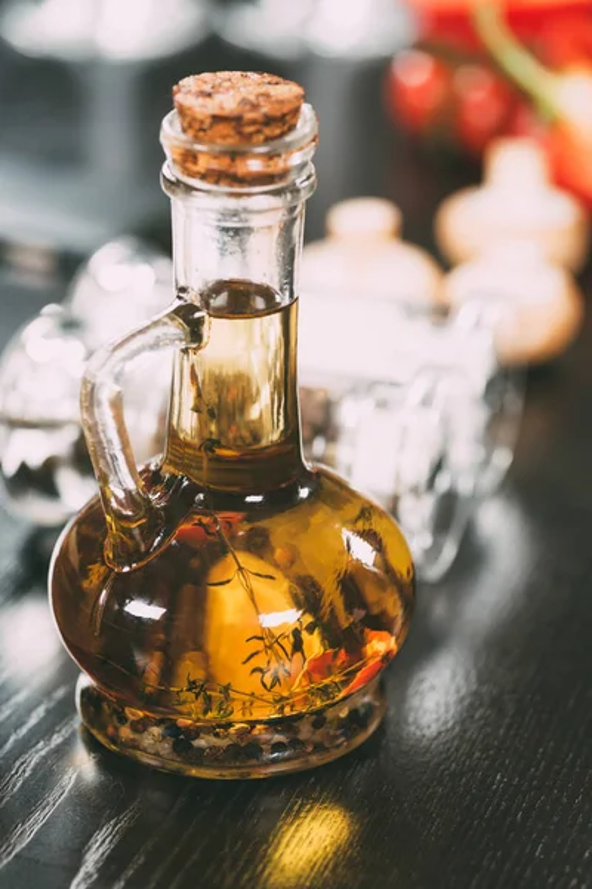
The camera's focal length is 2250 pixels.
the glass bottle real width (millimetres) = 76
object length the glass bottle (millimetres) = 155
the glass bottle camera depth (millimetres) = 560
